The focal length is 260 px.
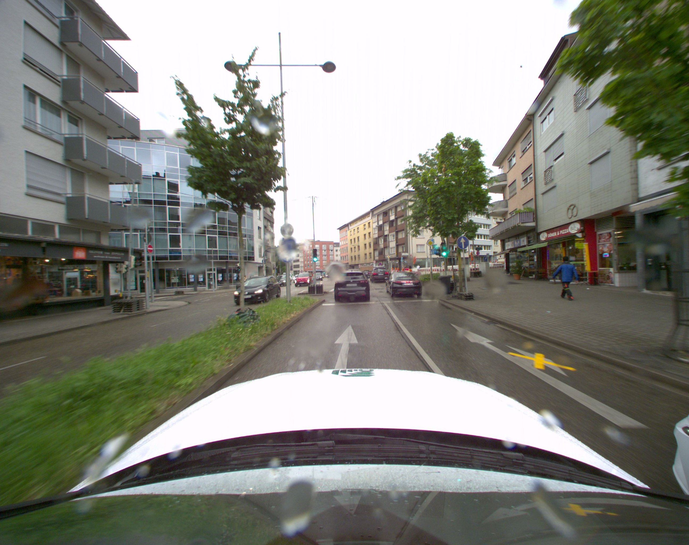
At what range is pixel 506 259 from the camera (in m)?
28.4

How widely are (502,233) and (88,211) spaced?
30.8 metres

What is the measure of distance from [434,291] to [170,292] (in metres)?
28.6

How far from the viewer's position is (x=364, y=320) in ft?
26.0

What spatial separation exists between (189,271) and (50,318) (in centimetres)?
2433

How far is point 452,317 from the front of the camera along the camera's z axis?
8311mm

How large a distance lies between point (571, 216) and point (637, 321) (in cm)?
1153

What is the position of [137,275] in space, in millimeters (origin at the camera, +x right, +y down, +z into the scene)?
(-23458, 445, 28535)

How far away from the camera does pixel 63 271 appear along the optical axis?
85.3ft

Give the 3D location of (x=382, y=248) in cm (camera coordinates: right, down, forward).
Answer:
(838, -570, 6525)

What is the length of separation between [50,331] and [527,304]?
16604 millimetres

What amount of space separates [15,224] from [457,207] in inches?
769

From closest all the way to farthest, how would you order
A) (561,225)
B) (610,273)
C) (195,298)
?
(610,273) < (561,225) < (195,298)

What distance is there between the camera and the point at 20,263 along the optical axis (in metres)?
13.4

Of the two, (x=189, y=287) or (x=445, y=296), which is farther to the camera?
(x=189, y=287)

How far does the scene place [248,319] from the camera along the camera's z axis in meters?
6.11

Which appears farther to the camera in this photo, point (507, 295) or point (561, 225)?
point (561, 225)

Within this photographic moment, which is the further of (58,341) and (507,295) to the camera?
(507,295)

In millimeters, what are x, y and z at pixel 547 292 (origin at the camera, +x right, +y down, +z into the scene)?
(9302, 996, 12118)

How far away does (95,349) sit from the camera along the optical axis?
592cm

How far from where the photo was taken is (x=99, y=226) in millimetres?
14146

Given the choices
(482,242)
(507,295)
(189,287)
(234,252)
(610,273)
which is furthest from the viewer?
(482,242)

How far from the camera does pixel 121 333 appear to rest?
25.4 feet
